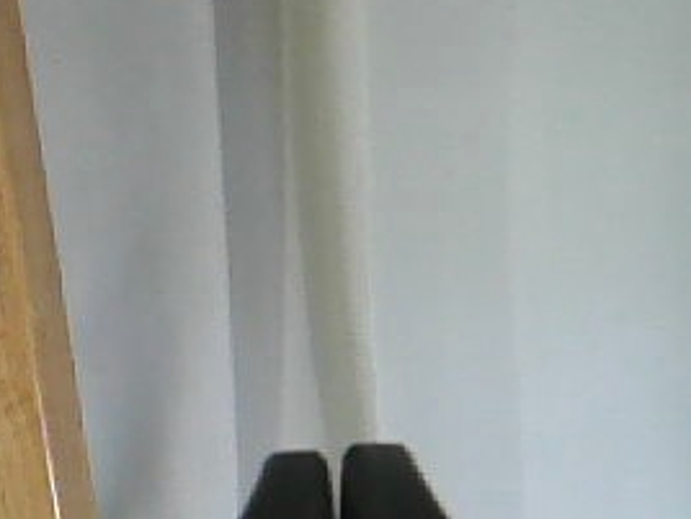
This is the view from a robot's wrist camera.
more distant of the spot at pixel x=362, y=194 / the spot at pixel x=194, y=313 ... the spot at pixel x=194, y=313
camera-to-spot at pixel x=434, y=65 distance ... 26.6 inches
depth of the spot at pixel x=243, y=52 ... 28.6 inches
the spot at pixel x=155, y=285 z-depth ... 30.1 inches
depth reading for the spot at pixel x=674, y=365 ... 29.0 inches
the spot at pixel x=535, y=318 z-depth ... 29.1 inches
range the spot at pixel x=674, y=365 to the spot at pixel x=243, y=52 ... 11.9 inches
